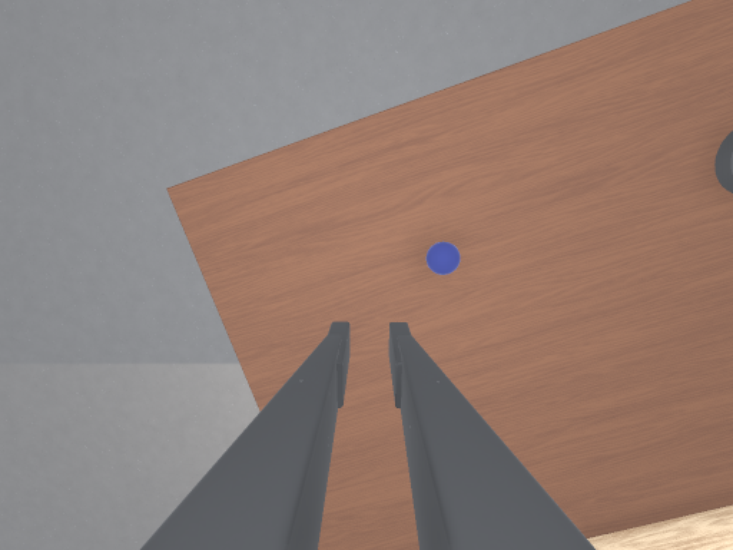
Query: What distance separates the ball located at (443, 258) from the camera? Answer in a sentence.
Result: The distance from the camera to the ball located at (443, 258) is 0.360 meters.
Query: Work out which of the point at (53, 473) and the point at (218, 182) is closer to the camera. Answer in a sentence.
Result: When the point at (53, 473) and the point at (218, 182) are compared by distance to the camera, the closer is the point at (218, 182).
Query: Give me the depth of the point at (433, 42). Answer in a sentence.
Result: The depth of the point at (433, 42) is 1.152 meters.
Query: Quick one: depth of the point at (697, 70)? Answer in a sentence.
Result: In camera coordinates, the point at (697, 70) has a depth of 0.356 meters.
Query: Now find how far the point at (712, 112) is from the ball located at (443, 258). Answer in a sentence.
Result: The actual distance between the ball located at (443, 258) and the point at (712, 112) is close to 0.378 meters.
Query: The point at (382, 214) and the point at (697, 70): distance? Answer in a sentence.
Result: The estimated distance from the point at (697, 70) to the point at (382, 214) is 0.414 meters.
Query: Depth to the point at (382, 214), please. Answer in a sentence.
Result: The distance between the camera and the point at (382, 214) comes out to 0.394 meters.
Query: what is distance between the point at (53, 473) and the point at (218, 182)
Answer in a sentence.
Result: The actual distance between the point at (53, 473) and the point at (218, 182) is close to 2.162 meters.
